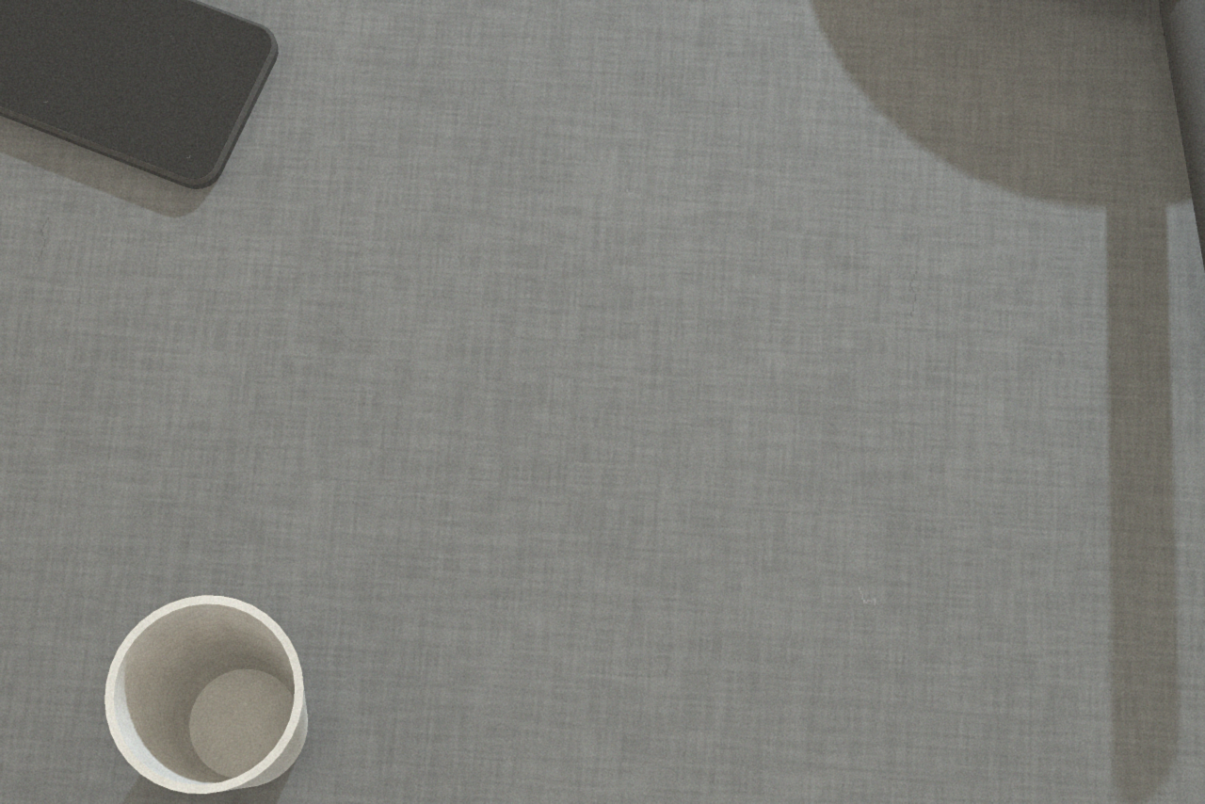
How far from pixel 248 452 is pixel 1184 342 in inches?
14.91

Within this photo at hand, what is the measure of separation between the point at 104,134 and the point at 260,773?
0.960 feet

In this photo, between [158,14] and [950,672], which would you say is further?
[158,14]

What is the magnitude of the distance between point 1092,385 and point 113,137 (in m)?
0.41

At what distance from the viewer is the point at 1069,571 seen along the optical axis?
0.83 meters

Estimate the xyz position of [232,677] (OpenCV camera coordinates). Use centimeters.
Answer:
(-14.2, 10.6, 81.6)

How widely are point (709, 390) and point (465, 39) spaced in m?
0.18

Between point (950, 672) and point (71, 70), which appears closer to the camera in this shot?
point (950, 672)

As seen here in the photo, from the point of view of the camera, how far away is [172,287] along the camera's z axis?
862mm

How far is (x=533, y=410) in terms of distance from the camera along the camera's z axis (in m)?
0.85

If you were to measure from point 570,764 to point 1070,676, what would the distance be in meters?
0.20

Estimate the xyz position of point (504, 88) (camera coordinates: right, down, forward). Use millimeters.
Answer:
(-41, -131, 886)

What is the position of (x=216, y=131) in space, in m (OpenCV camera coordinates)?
(-0.159, -0.111, 0.872)

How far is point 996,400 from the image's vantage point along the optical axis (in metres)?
0.85

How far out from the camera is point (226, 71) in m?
0.88

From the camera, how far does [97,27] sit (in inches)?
34.80

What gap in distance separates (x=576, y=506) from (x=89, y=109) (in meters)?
0.26

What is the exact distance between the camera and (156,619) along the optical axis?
0.74 metres

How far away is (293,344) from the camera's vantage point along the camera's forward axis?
85.6 cm

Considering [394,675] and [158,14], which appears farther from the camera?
[158,14]

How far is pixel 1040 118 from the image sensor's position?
34.75 inches
